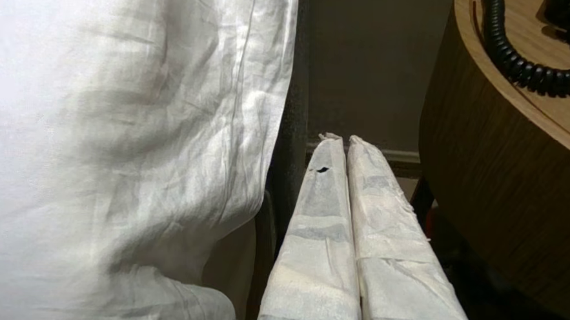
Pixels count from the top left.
If I'm looking through this camera, how far away is the round wooden counter at <537, 204>? No need to be exact. Say it as you would aloud.
=> Twenty-eight centimetres.
Give me the range from the camera to point <286, 61>. No need to be exact. Say it as you would aloud.
=> Thirty-two centimetres.
Checking: how far is the bedding at <84, 126> from my camera right now? No need to be exact. Say it as you would aloud.
=> Twenty centimetres.
Please compute the straight-line distance between the bedding at <84, 126> and the round wooden counter at <537, 204>. No need to be exact. Say it as you would aloud.
=> Twenty-nine centimetres.
How far is point <102, 46> to point <450, 100>? No need to be exact. Say it as you would aloud.
=> Twenty-seven centimetres.
How far away does point <146, 67> sit from the point where this was shot? No need to be exact. Say it as you would aloud.
=> Twenty-three centimetres.
Which one is closer to the lens, point <84, 162> or point <450, 100>, in this image?
=> Point <84, 162>.
